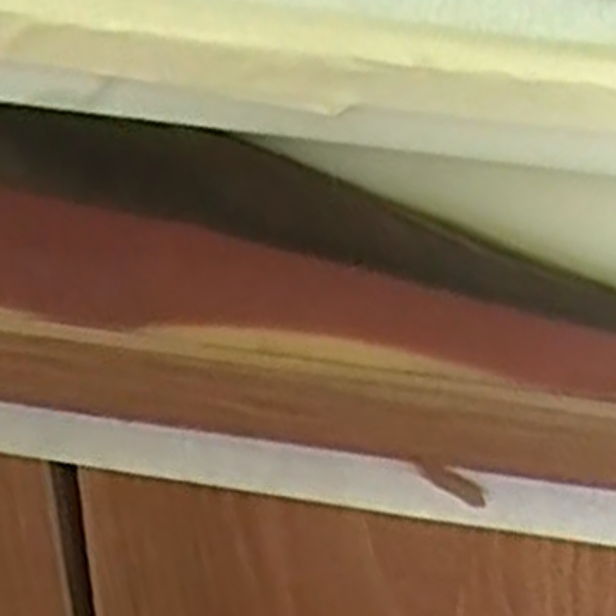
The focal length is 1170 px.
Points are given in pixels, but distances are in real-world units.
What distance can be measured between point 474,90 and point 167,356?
0.090 metres

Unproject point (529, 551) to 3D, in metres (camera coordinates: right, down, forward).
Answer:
(0.051, 0.057, 0.267)

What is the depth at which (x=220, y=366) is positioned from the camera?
9.83 inches

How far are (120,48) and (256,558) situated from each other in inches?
5.21

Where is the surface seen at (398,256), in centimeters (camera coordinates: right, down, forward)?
(1.7, -1.0, 22.5)

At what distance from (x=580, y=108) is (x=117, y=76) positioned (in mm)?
84

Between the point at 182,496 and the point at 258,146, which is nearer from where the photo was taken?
the point at 258,146

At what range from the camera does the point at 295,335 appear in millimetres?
243

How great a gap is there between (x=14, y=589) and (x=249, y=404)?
0.352 ft

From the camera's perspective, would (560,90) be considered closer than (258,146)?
Yes

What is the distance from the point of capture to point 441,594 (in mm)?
281

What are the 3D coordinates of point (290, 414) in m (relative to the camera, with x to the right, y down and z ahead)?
(-0.004, 0.023, 0.252)

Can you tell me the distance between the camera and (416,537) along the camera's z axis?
0.891ft

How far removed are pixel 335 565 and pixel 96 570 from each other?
0.069 meters

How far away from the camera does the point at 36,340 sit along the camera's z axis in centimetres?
25.9

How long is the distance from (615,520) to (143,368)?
109 millimetres

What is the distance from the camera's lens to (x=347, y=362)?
0.241 meters

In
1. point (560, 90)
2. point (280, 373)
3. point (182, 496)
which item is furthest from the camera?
point (182, 496)

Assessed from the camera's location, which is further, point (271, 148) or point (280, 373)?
point (280, 373)

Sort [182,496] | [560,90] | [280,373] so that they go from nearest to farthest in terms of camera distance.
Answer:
[560,90] → [280,373] → [182,496]

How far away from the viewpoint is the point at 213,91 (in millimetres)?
215

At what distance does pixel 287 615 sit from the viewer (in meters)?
0.299

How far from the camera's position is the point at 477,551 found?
0.271m
